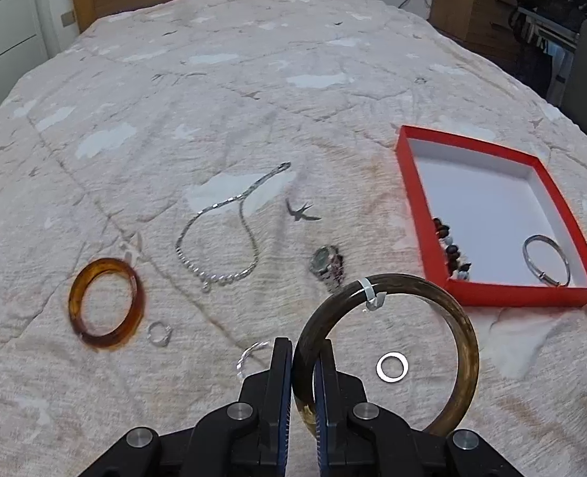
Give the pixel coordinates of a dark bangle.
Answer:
(463, 328)

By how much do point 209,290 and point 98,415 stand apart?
13.5 centimetres

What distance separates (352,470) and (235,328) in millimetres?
177

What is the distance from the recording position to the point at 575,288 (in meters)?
0.206

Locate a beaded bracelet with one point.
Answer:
[450,249]

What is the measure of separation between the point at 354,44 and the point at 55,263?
80.7 cm

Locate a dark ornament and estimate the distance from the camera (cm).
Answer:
[327, 265], 26.0 cm

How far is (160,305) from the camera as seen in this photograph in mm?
236

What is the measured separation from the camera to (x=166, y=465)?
0.058 m

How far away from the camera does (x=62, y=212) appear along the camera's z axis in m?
0.305

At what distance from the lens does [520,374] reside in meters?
0.187

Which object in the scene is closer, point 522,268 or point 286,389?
point 286,389

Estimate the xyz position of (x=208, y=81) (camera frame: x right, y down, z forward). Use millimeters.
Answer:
(-155, -288, 527)

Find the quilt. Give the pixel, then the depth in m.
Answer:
(243, 92), 0.489 m

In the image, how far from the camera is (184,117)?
0.427 metres

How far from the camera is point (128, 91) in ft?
1.734

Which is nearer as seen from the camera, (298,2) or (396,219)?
(396,219)

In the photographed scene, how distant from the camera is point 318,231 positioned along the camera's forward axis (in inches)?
11.15

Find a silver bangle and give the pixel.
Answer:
(547, 260)

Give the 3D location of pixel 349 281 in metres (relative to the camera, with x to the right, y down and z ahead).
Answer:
(0.044, 0.034, 0.253)

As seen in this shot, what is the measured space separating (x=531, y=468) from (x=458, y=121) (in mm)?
470

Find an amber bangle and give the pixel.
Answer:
[106,304]
